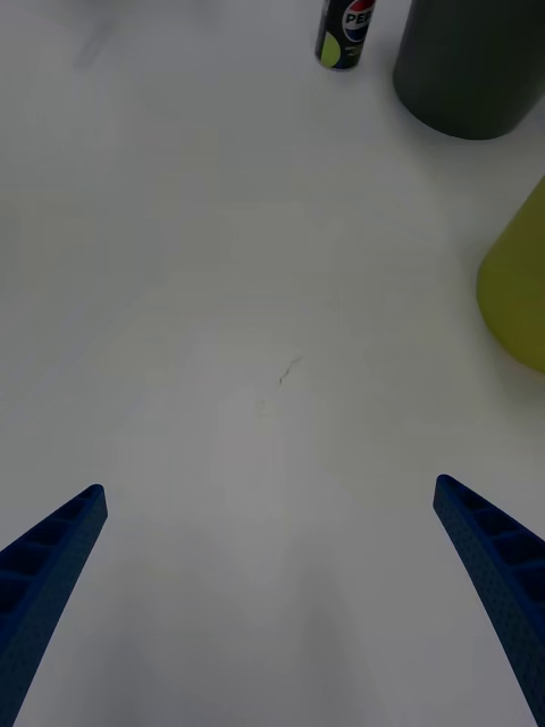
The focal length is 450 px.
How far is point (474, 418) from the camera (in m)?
0.361
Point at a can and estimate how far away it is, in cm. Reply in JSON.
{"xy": [341, 34], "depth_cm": 46.1}
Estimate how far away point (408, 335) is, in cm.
38.2
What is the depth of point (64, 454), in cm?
30.9
